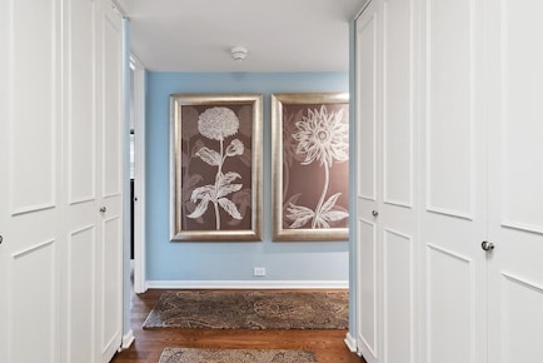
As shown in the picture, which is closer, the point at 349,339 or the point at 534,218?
the point at 534,218

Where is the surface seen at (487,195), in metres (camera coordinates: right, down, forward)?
(0.71, 0.05, 1.22)

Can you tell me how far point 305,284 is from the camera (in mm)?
4049

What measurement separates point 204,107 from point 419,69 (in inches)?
107

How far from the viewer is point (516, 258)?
1.10m

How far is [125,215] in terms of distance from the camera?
2.69m

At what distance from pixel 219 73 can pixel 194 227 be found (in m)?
1.71

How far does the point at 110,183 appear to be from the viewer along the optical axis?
7.76ft

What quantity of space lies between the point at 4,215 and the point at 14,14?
2.38ft

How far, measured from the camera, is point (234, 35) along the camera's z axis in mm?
3017

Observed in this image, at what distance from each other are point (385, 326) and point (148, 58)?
3097 mm

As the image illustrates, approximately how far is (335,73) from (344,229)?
171 cm

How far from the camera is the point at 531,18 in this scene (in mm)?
1047

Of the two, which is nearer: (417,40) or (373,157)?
(417,40)

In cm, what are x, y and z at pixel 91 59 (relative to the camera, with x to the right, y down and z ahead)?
(-99, -67, 206)

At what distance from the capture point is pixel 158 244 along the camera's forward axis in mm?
4054

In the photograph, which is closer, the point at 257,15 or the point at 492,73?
the point at 492,73

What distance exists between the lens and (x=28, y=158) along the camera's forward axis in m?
1.43

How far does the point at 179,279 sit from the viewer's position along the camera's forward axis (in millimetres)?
4035

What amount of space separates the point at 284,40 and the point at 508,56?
7.35 feet

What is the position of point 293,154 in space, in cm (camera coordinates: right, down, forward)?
(24, -29, 404)

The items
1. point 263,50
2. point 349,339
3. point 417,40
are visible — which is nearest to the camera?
point 417,40

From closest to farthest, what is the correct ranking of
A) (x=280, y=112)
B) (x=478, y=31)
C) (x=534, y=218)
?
(x=534, y=218) < (x=478, y=31) < (x=280, y=112)
